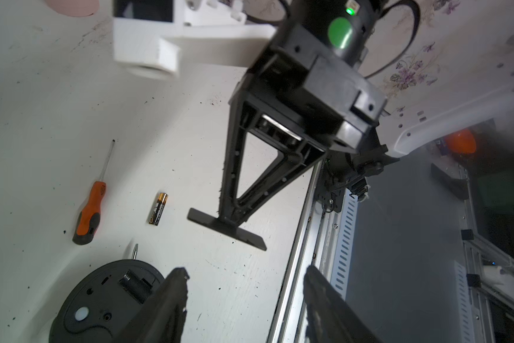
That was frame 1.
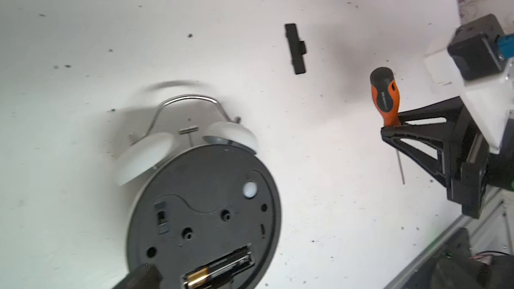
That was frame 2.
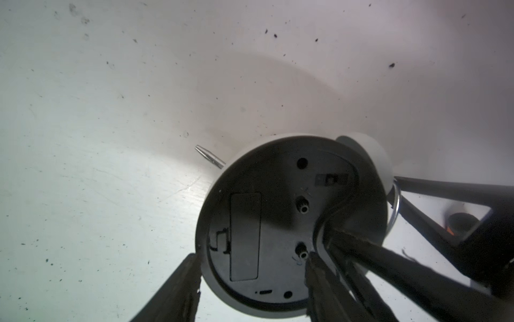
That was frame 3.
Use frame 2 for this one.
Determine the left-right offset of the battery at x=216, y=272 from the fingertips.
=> left by 0.06 meters
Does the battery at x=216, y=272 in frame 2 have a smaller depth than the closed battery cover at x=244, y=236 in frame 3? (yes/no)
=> no
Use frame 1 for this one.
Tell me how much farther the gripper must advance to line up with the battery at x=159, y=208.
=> about 0.20 meters
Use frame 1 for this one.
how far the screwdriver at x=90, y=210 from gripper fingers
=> about 0.29 meters
